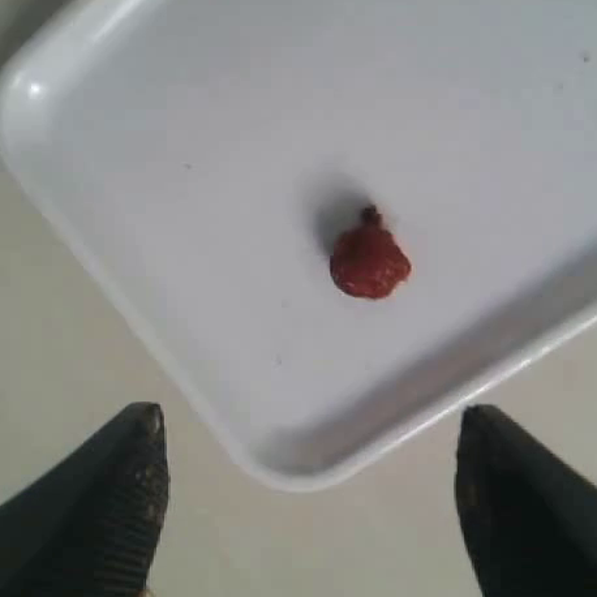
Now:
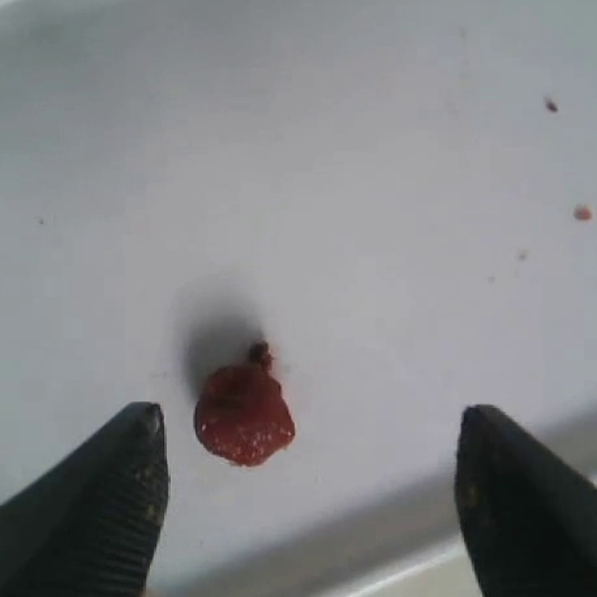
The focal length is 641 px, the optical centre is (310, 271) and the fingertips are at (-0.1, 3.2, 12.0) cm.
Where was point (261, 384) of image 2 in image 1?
[376, 236]
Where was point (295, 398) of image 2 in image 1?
[405, 240]
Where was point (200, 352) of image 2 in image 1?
[324, 222]
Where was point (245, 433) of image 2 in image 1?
[371, 274]
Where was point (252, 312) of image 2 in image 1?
[360, 184]
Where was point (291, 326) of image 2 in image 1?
[392, 188]
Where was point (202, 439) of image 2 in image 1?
[339, 285]
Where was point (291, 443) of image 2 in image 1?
[409, 275]
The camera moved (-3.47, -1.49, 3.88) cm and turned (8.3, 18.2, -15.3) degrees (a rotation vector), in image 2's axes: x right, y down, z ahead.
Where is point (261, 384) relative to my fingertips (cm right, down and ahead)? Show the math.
Match in image 1: (376, 236)
Lens distortion: small
Without the rotation = (376, 236) rotated by (-8.3, -18.2, 15.3) degrees = (166, 320)
Parallax in x = 166 − 261 = -95 px
Pixels from centre = 166 − 310 = -144 px
Depth = (focal length × move right − pixels from centre × move ahead) ÷ parallax = (641 × (-3.47) − (-144) × 3.88) ÷ (-95) = (-2224.27 − (-558.72)) ÷ (-95) = -1665.55 ÷ (-95) = 17.5 cm
Right of the camera = (x − centre x) × depth ÷ focal length = (261 − 310) × 17.5 ÷ 641 = -1.3 cm
Down from the camera = (y − centre y) × depth ÷ focal length = (384 − 271) × 17.5 ÷ 641 = 3.1 cm
Offset = (right, down, depth) − fingertips = (-1.3, 3.1, 17.5) − (-0.1, 3.2, 12.0) = (-1.2, -0.1, 5.5) cm
If I closed now, would that point be between the fingertips? no
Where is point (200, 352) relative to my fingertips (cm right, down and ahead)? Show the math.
Match in image 1: (324, 222)
Lens distortion: small
Without the rotation = (324, 222) rotated by (-8.3, -18.2, 15.3) degrees = (117, 292)
Parallax in x = 117 − 200 = -83 px
Pixels from centre = 117 − 310 = -193 px
Depth = (focal length × move right − pixels from centre × move ahead) ÷ parallax = (641 × (-3.47) − (-193) × 3.88) ÷ (-83) = (-2224.27 − (-748.84)) ÷ (-83) = -1475.43 ÷ (-83) = 17.8 cm
Right of the camera = (x − centre x) × depth ÷ focal length = (200 − 310) × 17.8 ÷ 641 = -3.1 cm
Down from the camera = (y − centre y) × depth ÷ focal length = (352 − 271) × 17.8 ÷ 641 = 2.2 cm
Offset = (right, down, depth) − fingertips = (-3.1, 2.2, 17.8) − (-0.1, 3.2, 12.0) = (-3.0, -1.0, 5.8) cm
If I closed now, would that point be between the fingertips? no
